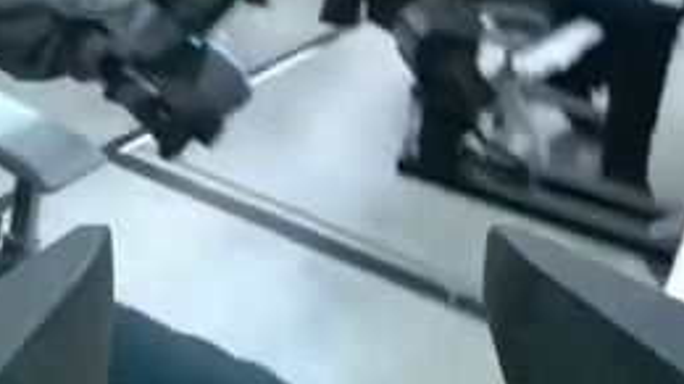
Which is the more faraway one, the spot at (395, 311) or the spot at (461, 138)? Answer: Of the spot at (395, 311) and the spot at (461, 138), the camera is farther from the spot at (395, 311).
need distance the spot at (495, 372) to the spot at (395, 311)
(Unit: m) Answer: The spot at (495, 372) and the spot at (395, 311) are 0.26 m apart.
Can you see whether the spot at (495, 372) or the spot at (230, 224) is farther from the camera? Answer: As for the spot at (495, 372) and the spot at (230, 224), the farther away is the spot at (230, 224).
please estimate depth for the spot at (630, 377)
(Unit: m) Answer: The camera is separated from the spot at (630, 377) by 0.08 m.
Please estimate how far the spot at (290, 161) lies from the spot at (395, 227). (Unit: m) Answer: The segment joining the spot at (290, 161) and the spot at (395, 227) has a length of 0.43 m.
